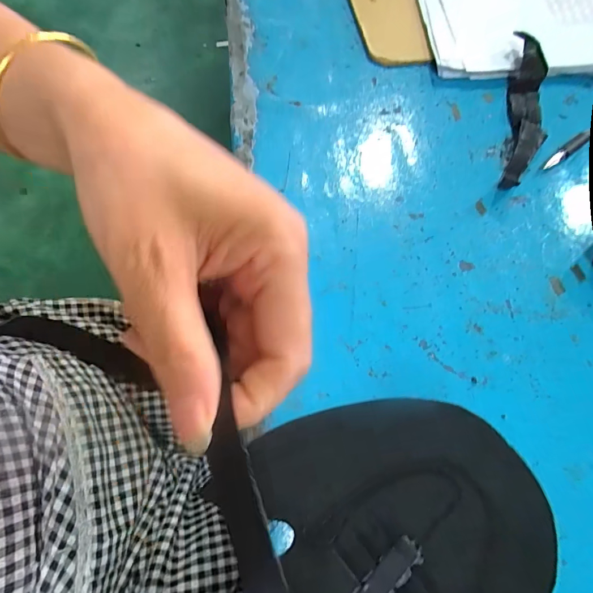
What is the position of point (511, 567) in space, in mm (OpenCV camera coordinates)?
(118, 149, 214)

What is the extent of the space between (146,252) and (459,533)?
224mm

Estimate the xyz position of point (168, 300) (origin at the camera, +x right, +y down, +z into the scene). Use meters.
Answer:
(-0.038, 0.001, 0.116)

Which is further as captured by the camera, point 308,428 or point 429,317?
point 429,317

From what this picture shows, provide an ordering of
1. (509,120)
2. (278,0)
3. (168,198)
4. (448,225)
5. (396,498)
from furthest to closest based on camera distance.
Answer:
(278,0), (509,120), (448,225), (396,498), (168,198)

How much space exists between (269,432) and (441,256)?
17.5cm

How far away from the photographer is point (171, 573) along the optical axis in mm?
295

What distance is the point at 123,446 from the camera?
1.042 feet

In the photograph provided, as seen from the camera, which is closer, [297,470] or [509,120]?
[297,470]

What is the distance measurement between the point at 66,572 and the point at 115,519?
0.045 m

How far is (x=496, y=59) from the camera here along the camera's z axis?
13.90 inches

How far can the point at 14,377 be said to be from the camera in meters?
0.277

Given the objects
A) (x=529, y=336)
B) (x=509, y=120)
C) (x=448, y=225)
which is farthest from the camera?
(x=509, y=120)

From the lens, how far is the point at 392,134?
1.083 ft

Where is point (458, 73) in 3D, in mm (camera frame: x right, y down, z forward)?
(147, -202, 353)

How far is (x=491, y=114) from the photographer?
0.341 meters

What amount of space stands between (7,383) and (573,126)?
0.497 meters

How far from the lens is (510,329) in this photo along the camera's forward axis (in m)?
0.270

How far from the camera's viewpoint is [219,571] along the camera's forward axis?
11.80 inches

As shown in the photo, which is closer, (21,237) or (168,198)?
(168,198)

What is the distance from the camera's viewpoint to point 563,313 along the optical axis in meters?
0.275

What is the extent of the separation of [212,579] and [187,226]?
0.293 metres

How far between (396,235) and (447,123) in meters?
0.126
